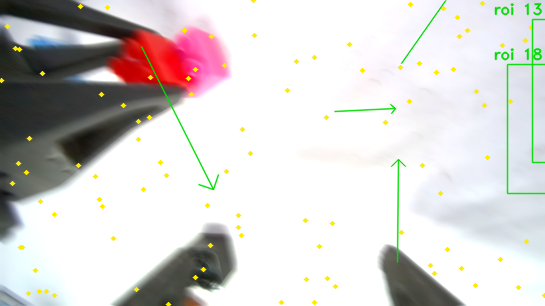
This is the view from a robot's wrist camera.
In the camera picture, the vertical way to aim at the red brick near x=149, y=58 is up.
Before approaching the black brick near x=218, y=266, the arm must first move 5.0 centimeters left and 5.6 centimeters down.
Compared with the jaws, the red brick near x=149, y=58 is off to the left.
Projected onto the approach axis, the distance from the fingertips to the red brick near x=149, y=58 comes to 5.4 centimeters.
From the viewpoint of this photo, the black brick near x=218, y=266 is 15.1 centimeters away.
